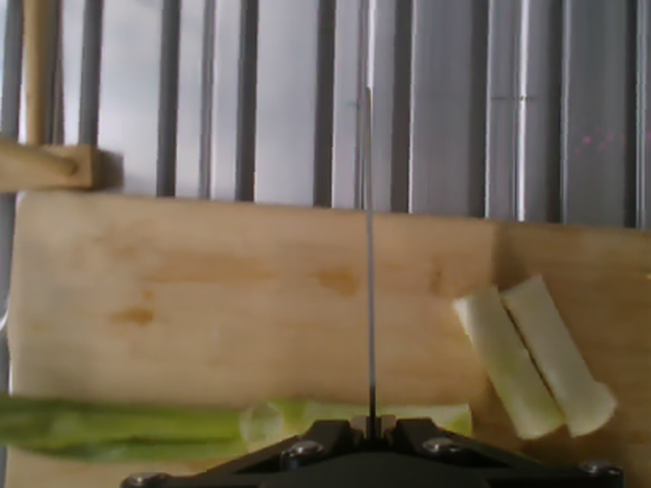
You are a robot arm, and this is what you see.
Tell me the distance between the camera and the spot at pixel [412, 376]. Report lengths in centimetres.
34.1 centimeters
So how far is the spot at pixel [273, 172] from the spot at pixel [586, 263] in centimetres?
16.3 centimeters
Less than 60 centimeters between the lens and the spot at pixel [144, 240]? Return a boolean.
true
